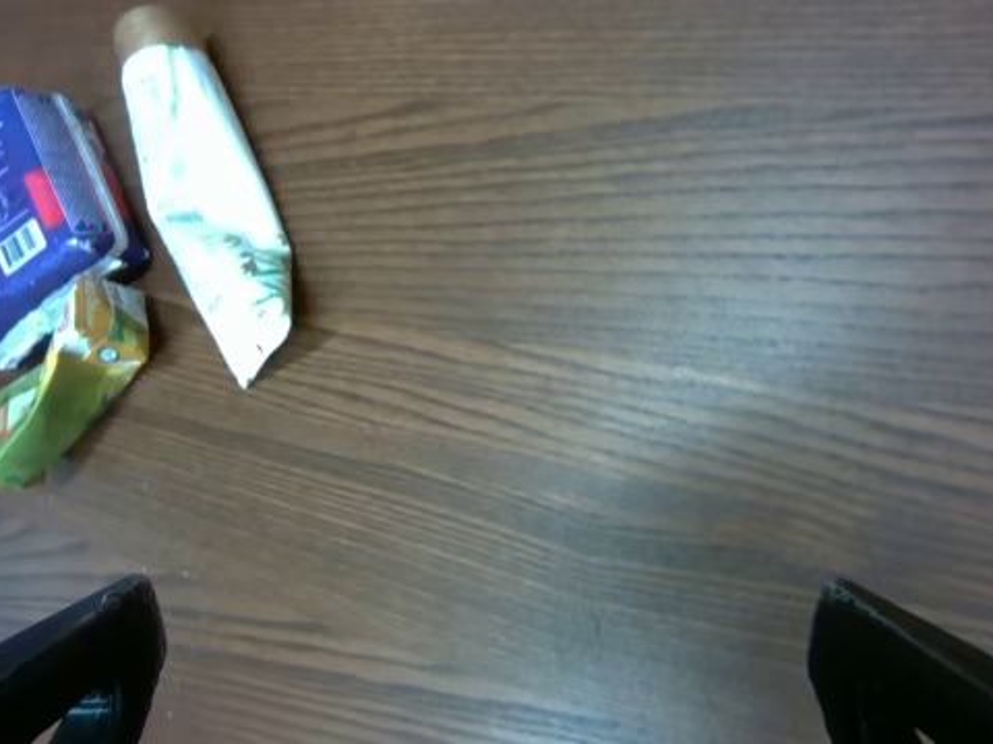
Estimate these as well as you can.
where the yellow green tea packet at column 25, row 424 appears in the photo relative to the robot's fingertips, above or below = above
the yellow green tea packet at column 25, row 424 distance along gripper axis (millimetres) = 249
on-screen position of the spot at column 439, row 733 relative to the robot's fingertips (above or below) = below
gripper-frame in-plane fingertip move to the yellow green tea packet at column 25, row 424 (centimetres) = left by 25.5, down by 11.0
